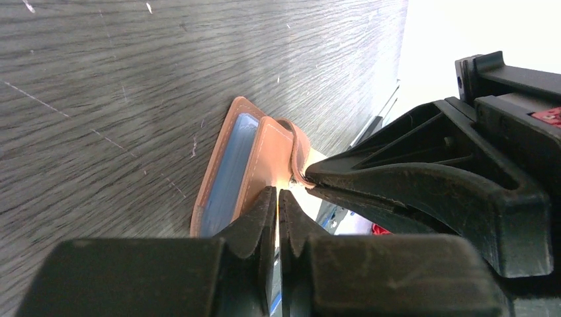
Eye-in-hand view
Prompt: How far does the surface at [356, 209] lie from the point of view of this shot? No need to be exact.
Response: 5 inches

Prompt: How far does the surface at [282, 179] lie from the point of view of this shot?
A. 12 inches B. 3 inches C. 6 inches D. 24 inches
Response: C. 6 inches

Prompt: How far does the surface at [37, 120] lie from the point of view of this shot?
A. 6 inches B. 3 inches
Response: B. 3 inches

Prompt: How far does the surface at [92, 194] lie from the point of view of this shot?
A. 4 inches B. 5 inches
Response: A. 4 inches

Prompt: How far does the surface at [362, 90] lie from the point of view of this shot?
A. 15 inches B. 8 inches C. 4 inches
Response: A. 15 inches

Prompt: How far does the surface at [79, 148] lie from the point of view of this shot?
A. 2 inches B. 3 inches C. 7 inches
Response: B. 3 inches

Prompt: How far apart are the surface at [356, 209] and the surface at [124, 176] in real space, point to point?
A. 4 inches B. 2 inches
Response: A. 4 inches

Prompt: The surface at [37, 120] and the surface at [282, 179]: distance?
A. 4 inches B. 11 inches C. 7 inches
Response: A. 4 inches

